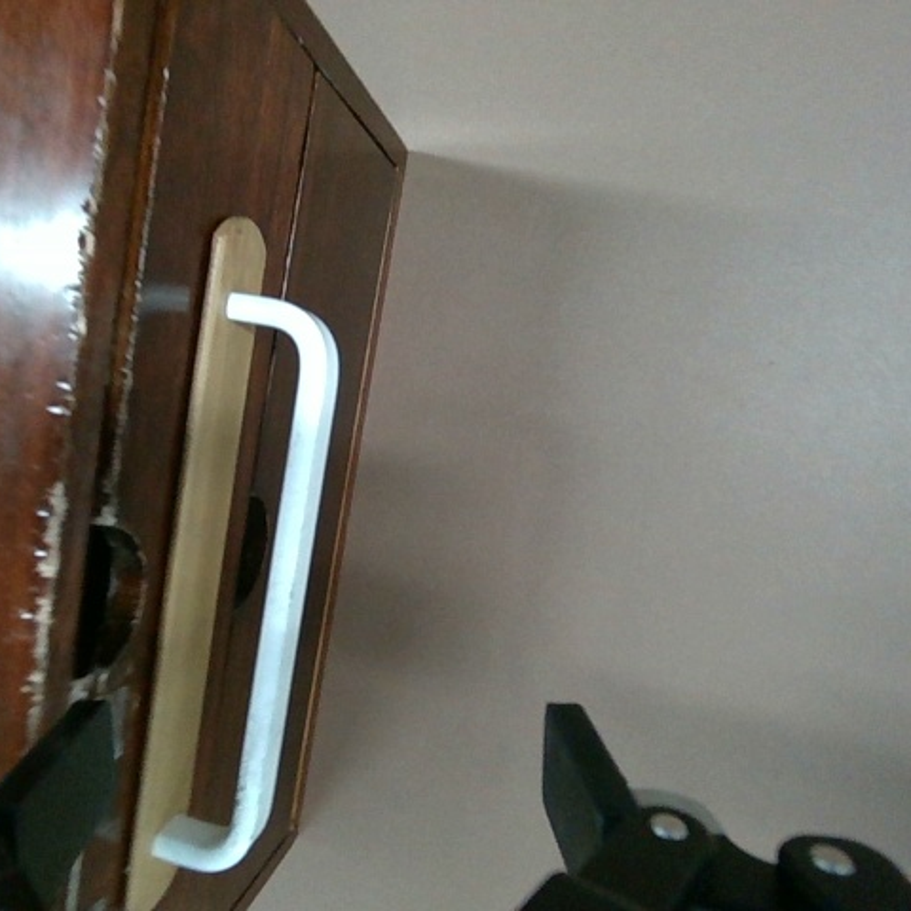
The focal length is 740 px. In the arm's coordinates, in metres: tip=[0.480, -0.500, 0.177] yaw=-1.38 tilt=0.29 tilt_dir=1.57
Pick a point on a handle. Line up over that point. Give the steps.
Handle: at (202, 845)
Going straight down, the gripper lands at: (466, 582)
Error right in the picture ≈ -0.051 m
Error up in the picture ≈ -0.049 m
Picture right, in the arm's axes = (cos(yaw), sin(yaw)) = (cos(-1.38), sin(-1.38)) = (0.190, -0.982)
Picture up, in the arm's axes = (-sin(yaw), cos(yaw)) = (0.982, 0.190)
Move = error right · picture right + error up · picture up = -0.051 · (0.190, -0.982) + (-0.049) · (0.982, 0.190) = (-0.058, 0.041) m
Target = tip + move = (0.480, -0.500) + (-0.058, 0.041) = (0.422, -0.459) m
Length of the move = √((-0.058)² + 0.041²) = 0.071 m
Lined up already (within 0.02 m)? 0.071 ≥ 0.02, so no
